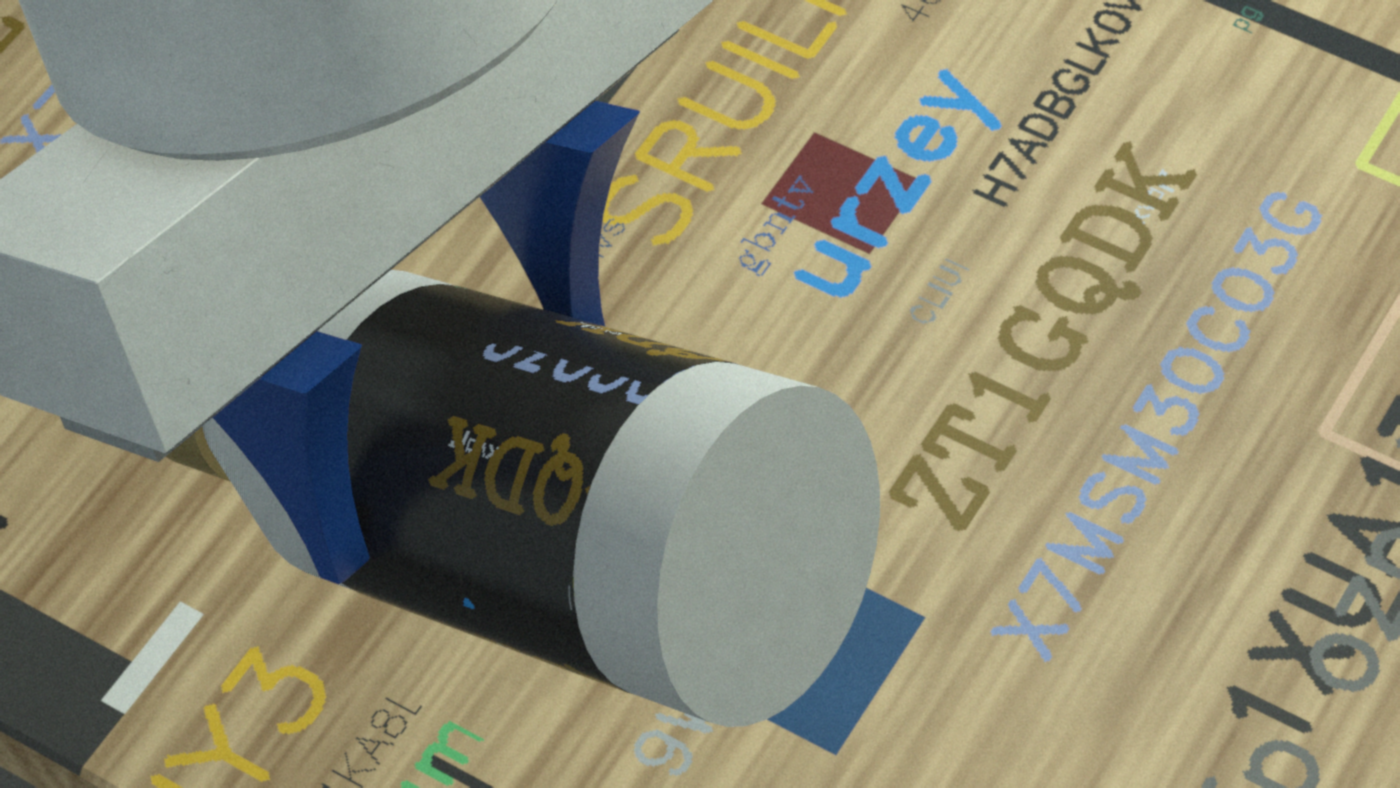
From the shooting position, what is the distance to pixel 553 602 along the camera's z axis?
1.438 feet

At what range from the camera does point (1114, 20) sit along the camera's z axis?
0.98 m

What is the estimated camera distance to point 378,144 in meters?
0.42

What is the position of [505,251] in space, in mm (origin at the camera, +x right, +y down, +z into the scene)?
(-57, -42, 939)

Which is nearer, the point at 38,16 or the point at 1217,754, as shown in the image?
the point at 38,16

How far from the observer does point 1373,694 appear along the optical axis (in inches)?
33.45

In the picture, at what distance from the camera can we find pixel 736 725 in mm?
444

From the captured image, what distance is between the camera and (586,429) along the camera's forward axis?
1.434 feet

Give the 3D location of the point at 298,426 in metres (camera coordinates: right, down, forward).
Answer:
(-0.054, 0.004, 0.432)

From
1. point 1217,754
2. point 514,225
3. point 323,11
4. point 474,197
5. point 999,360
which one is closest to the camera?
point 323,11

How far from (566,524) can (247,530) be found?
1.527 ft

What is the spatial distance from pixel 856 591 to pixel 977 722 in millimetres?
395

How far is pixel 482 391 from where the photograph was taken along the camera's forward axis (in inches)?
17.70

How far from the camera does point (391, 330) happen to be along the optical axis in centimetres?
46.6

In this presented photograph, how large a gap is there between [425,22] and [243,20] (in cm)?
2.3

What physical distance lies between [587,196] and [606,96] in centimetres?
50.7

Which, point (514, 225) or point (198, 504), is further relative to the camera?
point (198, 504)
